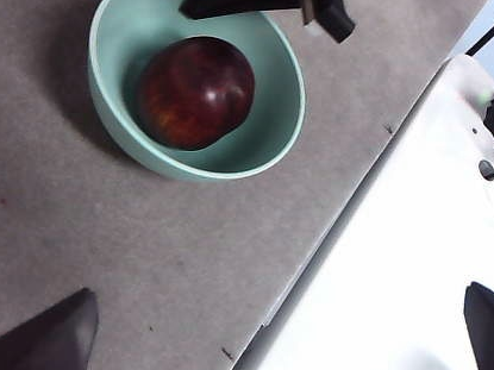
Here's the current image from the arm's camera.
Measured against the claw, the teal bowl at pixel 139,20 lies left.
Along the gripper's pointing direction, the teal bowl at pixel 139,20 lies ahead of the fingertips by 22.1 centimeters.
